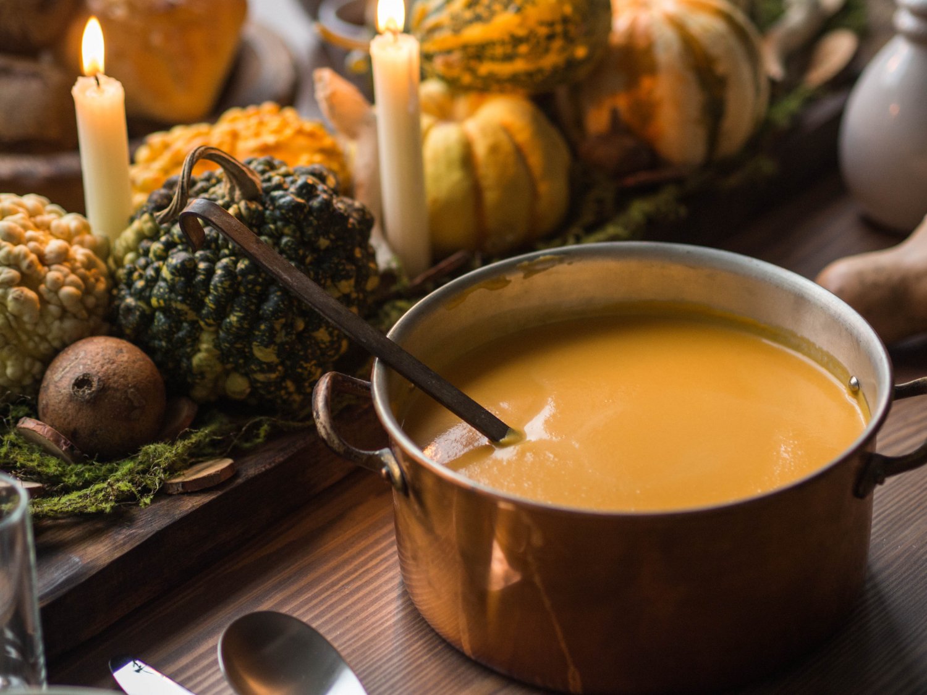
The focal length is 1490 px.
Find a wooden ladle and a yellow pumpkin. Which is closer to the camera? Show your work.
Wooden ladle: pixel (338, 315), depth ≈ 60.7 cm
Yellow pumpkin: pixel (489, 170), depth ≈ 79.9 cm
Compare the depths: 60.7 < 79.9
Answer: wooden ladle
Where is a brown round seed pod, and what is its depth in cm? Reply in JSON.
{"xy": [103, 396], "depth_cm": 65.0}
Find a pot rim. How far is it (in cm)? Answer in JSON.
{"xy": [641, 252], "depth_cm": 66.9}
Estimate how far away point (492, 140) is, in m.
0.804
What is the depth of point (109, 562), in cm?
60.7
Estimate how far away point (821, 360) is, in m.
0.648
